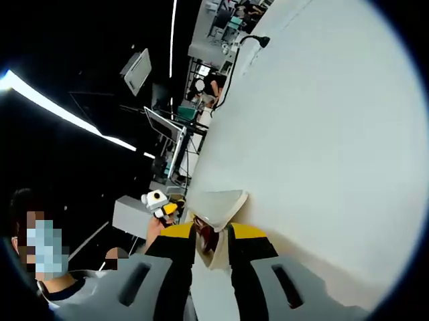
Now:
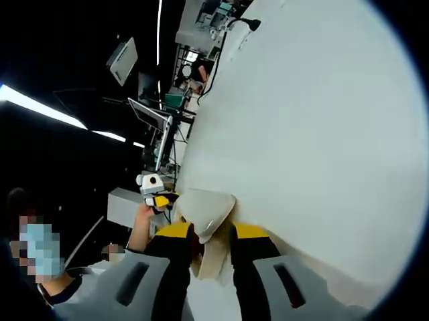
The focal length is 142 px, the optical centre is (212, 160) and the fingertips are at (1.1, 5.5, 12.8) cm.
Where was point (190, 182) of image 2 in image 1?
[202, 186]
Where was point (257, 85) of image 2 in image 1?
[267, 96]
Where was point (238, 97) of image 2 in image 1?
[250, 108]
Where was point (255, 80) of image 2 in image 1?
[266, 92]
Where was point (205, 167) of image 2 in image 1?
[218, 171]
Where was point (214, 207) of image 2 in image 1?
[225, 204]
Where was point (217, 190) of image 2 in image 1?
[228, 190]
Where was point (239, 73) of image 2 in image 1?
[251, 86]
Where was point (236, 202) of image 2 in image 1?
[248, 198]
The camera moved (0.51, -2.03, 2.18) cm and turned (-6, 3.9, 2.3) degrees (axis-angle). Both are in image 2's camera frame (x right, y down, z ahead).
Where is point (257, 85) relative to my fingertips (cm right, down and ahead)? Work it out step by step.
Same point in image 1: (267, 96)
Lens distortion: too large to triangulate
Estimated depth ~ 16.0 cm
Right of the camera ~ 5.9 cm
Down from the camera ~ -9.8 cm
Offset = (right, down, depth) - fingertips = (5.9, -9.8, 16.0) - (1.1, 5.5, 12.8) = (4.8, -15.3, 3.2) cm
Would the fingertips close on that exact spot? no
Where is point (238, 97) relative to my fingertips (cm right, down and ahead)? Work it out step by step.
Same point in image 1: (250, 108)
Lens distortion: small
With the camera's turn undone = (250, 108) rotated by (6, -3.9, -2.3) degrees = (239, 90)
Shift in y = 90 - 97 = -7 px, too small to triangulate
Estimated depth ~ 21.3 cm
Right of the camera ~ 4.2 cm
Down from the camera ~ -10.3 cm
Offset = (right, down, depth) - fingertips = (4.2, -10.3, 21.3) - (1.1, 5.5, 12.8) = (3.1, -15.8, 8.5) cm
Would the fingertips close on that exact spot? no
